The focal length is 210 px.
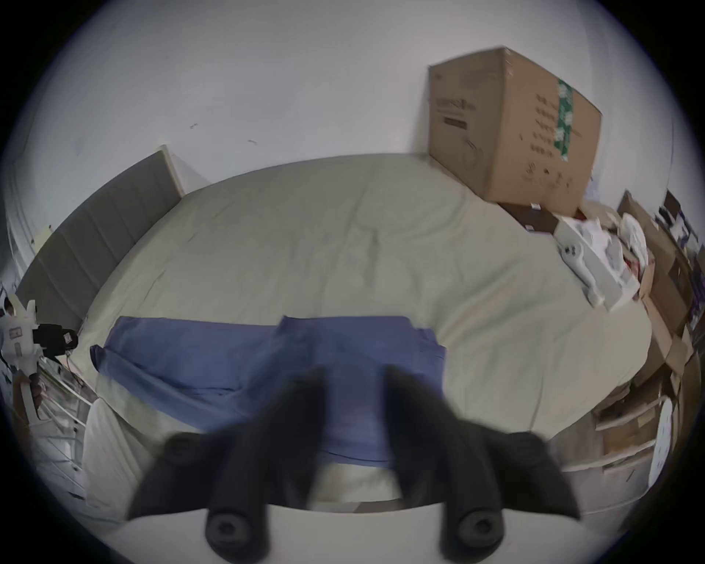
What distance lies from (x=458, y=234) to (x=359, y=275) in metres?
0.25

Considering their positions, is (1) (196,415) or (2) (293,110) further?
(2) (293,110)

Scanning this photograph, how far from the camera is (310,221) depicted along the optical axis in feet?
1.61

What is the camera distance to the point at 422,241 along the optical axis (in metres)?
0.40

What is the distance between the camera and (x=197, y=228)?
57.2 centimetres

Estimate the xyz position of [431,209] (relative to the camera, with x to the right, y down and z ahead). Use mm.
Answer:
(206, -190, 495)

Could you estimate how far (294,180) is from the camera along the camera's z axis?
73.3cm

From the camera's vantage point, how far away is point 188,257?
17.89 inches

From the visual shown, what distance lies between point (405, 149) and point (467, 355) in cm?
107.6

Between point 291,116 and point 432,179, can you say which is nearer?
point 432,179

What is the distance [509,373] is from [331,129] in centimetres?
114.7

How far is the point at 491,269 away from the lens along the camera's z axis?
0.34 meters

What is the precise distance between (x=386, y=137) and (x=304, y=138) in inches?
16.70

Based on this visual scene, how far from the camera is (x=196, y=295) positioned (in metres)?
0.35

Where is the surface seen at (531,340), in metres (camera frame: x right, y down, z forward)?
(0.272, 0.089, 0.231)

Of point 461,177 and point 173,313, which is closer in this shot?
point 173,313

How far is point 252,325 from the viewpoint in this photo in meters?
0.30

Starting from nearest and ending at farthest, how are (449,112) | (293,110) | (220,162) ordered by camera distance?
(449,112)
(293,110)
(220,162)

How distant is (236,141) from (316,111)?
1.522ft

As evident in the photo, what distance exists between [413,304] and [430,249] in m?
0.14

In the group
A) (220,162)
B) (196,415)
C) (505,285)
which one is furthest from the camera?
(220,162)

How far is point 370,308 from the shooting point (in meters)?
0.30

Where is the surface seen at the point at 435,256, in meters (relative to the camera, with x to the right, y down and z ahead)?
(0.155, -0.048, 0.369)
